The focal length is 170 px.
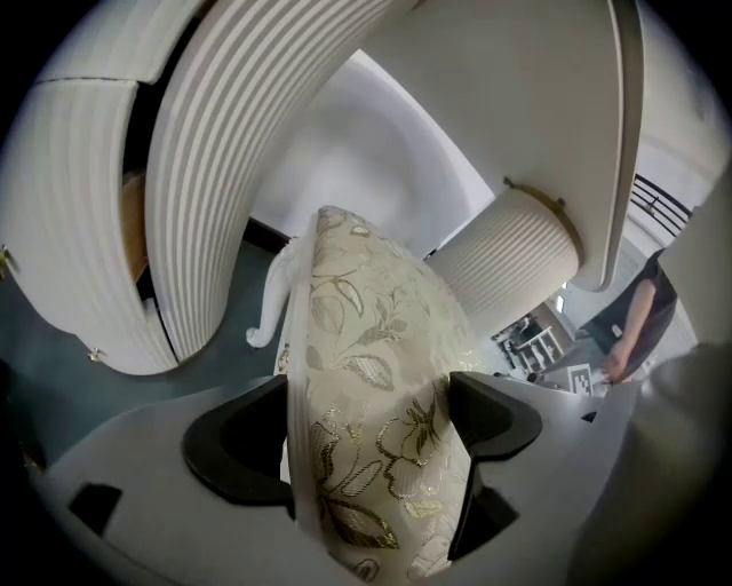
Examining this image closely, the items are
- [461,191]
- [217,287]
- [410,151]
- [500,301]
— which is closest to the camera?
[217,287]

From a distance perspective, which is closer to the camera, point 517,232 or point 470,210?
point 517,232

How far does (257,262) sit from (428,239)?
72.0cm

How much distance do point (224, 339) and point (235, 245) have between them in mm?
247

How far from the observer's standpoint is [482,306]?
1.150ft

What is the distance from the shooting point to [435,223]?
0.696 meters

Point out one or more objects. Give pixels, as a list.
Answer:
- curved leg (264, 316)

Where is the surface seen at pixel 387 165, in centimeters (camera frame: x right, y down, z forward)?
(6.7, -42.3, 50.0)

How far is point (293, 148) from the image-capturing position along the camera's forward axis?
0.414 m

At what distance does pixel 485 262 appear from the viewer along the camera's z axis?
0.330 m

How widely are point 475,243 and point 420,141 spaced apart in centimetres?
40.2

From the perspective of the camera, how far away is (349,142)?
0.430 m

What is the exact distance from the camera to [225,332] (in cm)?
34.8

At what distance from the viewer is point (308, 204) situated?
0.566 metres

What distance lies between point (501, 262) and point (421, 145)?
456mm

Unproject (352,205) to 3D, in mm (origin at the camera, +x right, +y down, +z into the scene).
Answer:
(-52, -319, 597)

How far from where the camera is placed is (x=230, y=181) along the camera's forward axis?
0.462ft

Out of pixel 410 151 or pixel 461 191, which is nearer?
pixel 410 151
